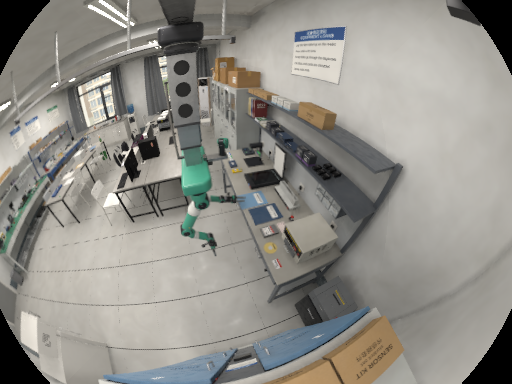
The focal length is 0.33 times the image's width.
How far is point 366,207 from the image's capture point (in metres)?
0.95

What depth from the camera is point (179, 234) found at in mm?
2386

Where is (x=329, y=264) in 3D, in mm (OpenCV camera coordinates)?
(706, 696, 1420)

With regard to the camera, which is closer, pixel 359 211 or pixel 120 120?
pixel 359 211

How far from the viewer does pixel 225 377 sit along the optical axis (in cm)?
27.0

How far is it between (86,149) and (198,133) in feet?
17.93

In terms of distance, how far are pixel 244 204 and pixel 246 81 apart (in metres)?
1.78

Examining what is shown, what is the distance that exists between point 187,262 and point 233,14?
3969 mm

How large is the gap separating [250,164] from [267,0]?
94.29 inches

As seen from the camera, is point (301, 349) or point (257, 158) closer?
point (301, 349)

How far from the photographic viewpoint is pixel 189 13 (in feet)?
1.17

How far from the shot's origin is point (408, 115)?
60.4cm

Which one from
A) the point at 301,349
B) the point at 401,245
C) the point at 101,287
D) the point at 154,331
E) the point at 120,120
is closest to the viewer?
the point at 301,349

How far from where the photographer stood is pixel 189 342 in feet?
4.14

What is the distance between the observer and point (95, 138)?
4.28 m

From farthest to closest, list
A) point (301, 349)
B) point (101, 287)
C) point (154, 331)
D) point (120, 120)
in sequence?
point (120, 120)
point (101, 287)
point (154, 331)
point (301, 349)

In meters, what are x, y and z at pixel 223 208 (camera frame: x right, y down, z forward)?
(-0.555, 0.282, 2.848)

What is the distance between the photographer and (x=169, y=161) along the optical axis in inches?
100.52

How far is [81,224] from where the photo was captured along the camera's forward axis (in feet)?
7.17

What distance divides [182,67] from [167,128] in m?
3.68

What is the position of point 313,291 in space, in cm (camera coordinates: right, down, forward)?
(49.4, 85.5, 122.5)

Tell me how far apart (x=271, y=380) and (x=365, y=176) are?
1246mm

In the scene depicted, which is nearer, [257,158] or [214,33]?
[257,158]
